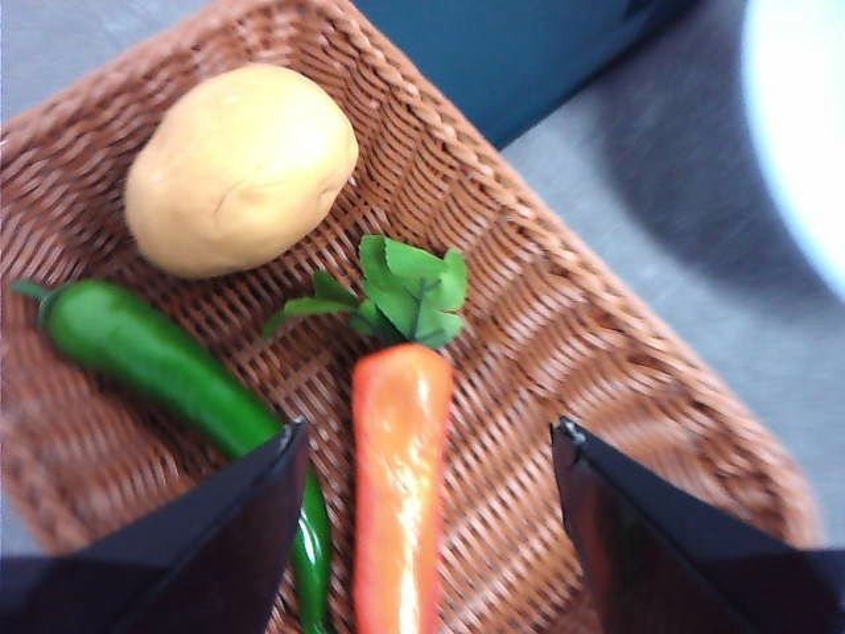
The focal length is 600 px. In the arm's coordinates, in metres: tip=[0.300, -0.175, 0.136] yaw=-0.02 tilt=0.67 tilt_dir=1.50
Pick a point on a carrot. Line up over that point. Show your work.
Carrot: pixel (415, 289)
Where the gripper would land: (422, 470)
Error right in the picture ≈ -0.003 m
Error up in the picture ≈ 0.065 m
Picture right, in the arm's axes = (cos(yaw), sin(yaw)) = (cos(-0.02), sin(-0.02)) = (1.000, -0.020)
Picture up, in the arm's axes = (-sin(yaw), cos(yaw)) = (0.020, 1.000)
Move = error right · picture right + error up · picture up = -0.003 · (1.000, -0.020) + 0.065 · (0.020, 1.000) = (-0.002, 0.065) m
New position = tip + move = (0.300, -0.175) + (-0.002, 0.065) = (0.298, -0.110) m
Length of the move = √((-0.002)² + 0.065²) = 0.065 m
Lined up already (within 0.02 m)? 0.065 ≥ 0.02, so no
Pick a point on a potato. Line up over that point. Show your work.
Potato: pixel (251, 157)
Where the gripper would land: (422, 470)
Error right in the picture ≈ -0.060 m
Error up in the picture ≈ 0.102 m
Picture right, in the arm's axes = (cos(yaw), sin(yaw)) = (cos(-0.02), sin(-0.02)) = (1.000, -0.020)
Picture up, in the arm's axes = (-sin(yaw), cos(yaw)) = (0.020, 1.000)
Move = error right · picture right + error up · picture up = -0.060 · (1.000, -0.020) + 0.102 · (0.020, 1.000) = (-0.058, 0.103) m
New position = tip + move = (0.300, -0.175) + (-0.058, 0.103) = (0.242, -0.072) m
Length of the move = √((-0.058)² + 0.103²) = 0.118 m
Lined up already (within 0.02 m)? 0.118 ≥ 0.02, so no
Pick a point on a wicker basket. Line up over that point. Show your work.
Wicker basket: pixel (559, 340)
Where the gripper would land: (422, 470)
Error right in the picture ≈ 0.053 m
Error up in the picture ≈ 0.047 m
Picture right, in the arm's axes = (cos(yaw), sin(yaw)) = (cos(-0.02), sin(-0.02)) = (1.000, -0.020)
Picture up, in the arm's axes = (-sin(yaw), cos(yaw)) = (0.020, 1.000)
Move = error right · picture right + error up · picture up = 0.053 · (1.000, -0.020) + 0.047 · (0.020, 1.000) = (0.054, 0.046) m
New position = tip + move = (0.300, -0.175) + (0.054, 0.046) = (0.354, -0.129) m
Length of the move = √(0.054² + 0.046²) = 0.071 m
Lined up already (within 0.02 m)? 0.071 ≥ 0.02, so no
